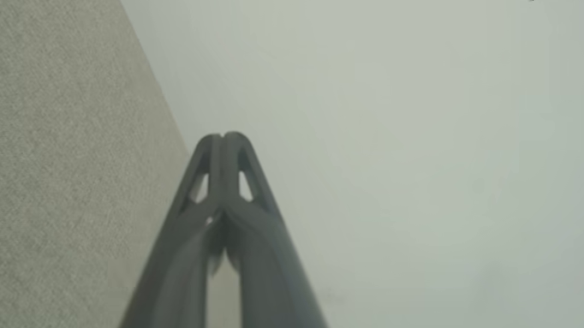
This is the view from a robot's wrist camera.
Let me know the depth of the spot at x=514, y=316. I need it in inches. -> 41.9 in.
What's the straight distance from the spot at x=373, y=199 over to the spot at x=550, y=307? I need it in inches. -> 21.6 in.
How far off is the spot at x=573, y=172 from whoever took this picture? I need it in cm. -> 79.8 cm.
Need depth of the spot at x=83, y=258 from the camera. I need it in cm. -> 23.1 cm.
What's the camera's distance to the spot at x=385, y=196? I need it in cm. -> 81.8 cm.
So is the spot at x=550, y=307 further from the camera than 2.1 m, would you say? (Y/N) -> N.
